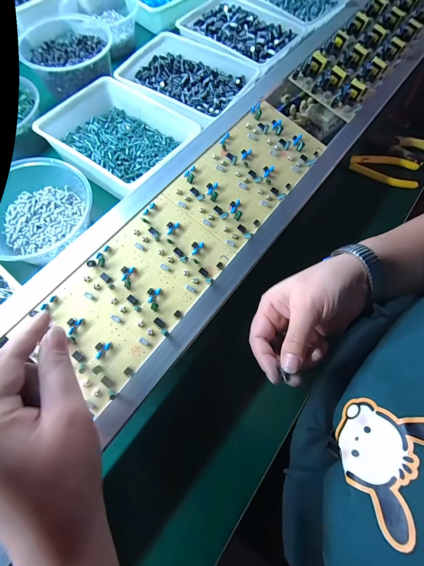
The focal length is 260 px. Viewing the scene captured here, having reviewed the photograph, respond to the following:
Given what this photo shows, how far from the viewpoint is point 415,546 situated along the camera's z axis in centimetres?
14.0

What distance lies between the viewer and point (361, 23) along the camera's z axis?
427 millimetres

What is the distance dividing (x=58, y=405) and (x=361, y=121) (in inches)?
18.99

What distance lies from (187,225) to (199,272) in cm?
5.6

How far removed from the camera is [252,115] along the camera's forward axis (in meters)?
0.349

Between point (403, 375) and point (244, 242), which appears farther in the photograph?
point (244, 242)

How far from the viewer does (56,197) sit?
14.18 inches

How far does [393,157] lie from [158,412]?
520 millimetres

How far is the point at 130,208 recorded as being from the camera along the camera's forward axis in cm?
28.4

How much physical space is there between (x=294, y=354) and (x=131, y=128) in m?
0.423

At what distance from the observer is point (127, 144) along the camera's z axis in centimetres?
41.0

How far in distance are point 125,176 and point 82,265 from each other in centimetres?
18.2

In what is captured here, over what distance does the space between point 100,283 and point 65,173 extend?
0.659 feet

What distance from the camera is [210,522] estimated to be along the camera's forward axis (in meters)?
0.255

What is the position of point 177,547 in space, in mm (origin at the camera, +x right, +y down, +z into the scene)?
(-33, 248, 243)

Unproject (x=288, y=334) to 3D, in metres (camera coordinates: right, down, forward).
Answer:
(0.068, 0.046, 0.233)

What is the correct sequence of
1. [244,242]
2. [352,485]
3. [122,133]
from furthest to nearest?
[122,133]
[244,242]
[352,485]

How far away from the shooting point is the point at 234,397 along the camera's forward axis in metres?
0.329

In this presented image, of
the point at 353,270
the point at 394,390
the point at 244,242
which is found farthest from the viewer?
the point at 244,242

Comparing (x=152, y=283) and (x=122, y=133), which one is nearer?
(x=152, y=283)

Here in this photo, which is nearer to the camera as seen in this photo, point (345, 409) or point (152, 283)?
point (345, 409)

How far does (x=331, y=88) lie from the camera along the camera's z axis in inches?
14.91

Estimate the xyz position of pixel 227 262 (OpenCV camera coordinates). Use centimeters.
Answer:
(1.6, -2.2, 28.4)
